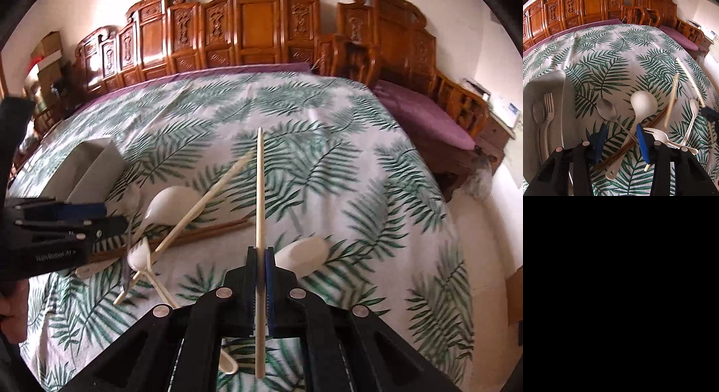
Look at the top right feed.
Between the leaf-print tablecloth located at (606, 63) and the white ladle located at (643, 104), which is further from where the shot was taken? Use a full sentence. Looking at the white ladle located at (643, 104) and the leaf-print tablecloth located at (606, 63), the one further back is the leaf-print tablecloth.
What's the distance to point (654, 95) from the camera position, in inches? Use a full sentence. The distance between the lens and point (654, 95) is 7.3 inches.
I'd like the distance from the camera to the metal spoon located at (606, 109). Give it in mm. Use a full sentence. The z-distance from the camera to the metal spoon located at (606, 109) is 164 millimetres.
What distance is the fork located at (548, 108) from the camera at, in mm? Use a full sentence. From the viewpoint of this photo, the fork located at (548, 108) is 148 millimetres away.
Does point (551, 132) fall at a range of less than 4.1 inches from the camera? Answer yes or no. no
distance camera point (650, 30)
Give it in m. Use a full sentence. The camera sees point (650, 30) at a depth of 0.387 metres.
